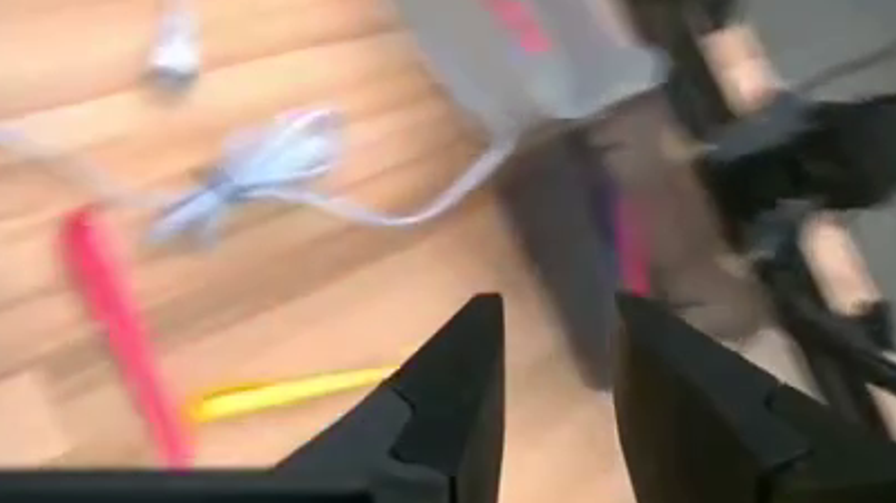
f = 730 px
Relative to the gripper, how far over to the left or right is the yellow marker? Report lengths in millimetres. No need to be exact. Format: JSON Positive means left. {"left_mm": 139}
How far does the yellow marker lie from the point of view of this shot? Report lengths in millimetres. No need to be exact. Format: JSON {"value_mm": 376}
